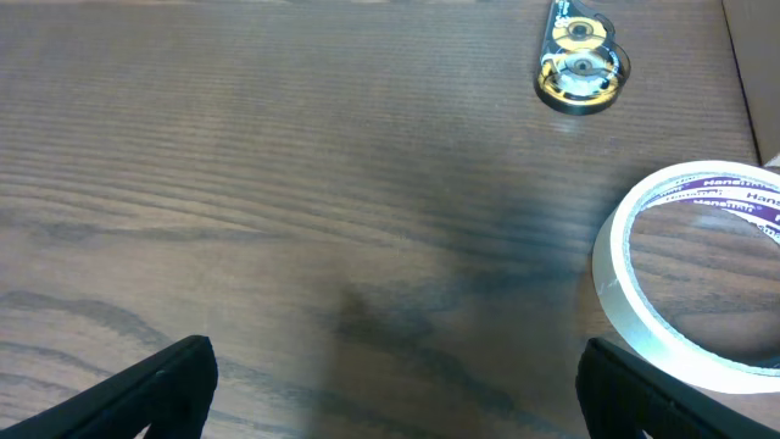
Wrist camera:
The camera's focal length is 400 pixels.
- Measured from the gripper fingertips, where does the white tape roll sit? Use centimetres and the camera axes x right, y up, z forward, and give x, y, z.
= (14.7, 4.8, 7.3)
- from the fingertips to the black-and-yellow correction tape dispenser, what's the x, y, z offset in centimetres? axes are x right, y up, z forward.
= (10.3, 11.3, 11.6)
